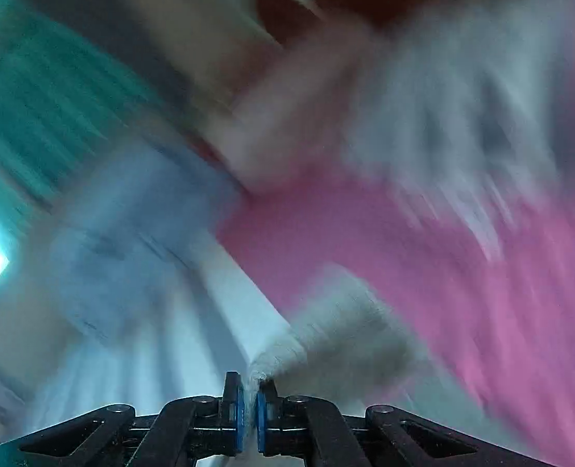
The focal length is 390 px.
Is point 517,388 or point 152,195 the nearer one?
point 517,388

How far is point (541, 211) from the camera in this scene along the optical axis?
30.1 centimetres

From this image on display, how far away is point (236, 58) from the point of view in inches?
69.03

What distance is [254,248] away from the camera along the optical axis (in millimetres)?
665

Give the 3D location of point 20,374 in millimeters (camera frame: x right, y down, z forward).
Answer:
(-1344, 676, 1517)

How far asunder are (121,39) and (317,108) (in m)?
1.162

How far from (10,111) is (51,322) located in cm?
107.9

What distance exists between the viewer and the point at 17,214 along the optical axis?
156.6cm

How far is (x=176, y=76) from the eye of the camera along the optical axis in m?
1.606

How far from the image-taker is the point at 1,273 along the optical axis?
1485 millimetres

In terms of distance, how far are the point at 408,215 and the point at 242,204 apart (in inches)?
20.71

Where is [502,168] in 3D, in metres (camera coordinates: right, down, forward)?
(0.234, -0.078, 0.372)

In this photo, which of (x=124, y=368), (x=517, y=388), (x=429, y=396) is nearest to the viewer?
(x=517, y=388)

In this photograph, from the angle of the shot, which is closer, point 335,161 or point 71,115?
point 335,161

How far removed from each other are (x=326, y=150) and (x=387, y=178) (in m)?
0.272

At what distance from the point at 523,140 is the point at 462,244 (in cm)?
13.5

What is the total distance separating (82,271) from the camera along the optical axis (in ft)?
2.799

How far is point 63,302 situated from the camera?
2.791 ft

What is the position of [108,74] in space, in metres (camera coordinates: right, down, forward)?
(-0.847, -0.818, 1.654)

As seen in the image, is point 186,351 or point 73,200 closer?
point 186,351

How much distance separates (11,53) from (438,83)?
1.979m

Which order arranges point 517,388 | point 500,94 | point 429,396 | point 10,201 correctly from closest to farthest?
point 517,388 → point 429,396 → point 500,94 → point 10,201

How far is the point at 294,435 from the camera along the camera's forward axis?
8.4cm
